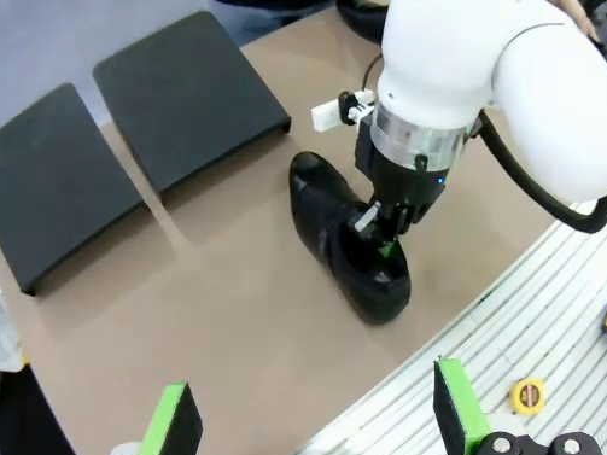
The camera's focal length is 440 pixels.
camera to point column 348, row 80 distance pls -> 73.3 centimetres from the camera.
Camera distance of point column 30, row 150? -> Close to 54.6 centimetres.
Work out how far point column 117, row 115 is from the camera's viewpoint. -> Roughly 58.2 centimetres from the viewpoint.
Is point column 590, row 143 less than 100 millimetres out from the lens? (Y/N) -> N
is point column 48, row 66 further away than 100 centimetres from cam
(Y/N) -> Y
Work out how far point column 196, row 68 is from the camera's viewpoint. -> It's roughly 61.6 centimetres from the lens.
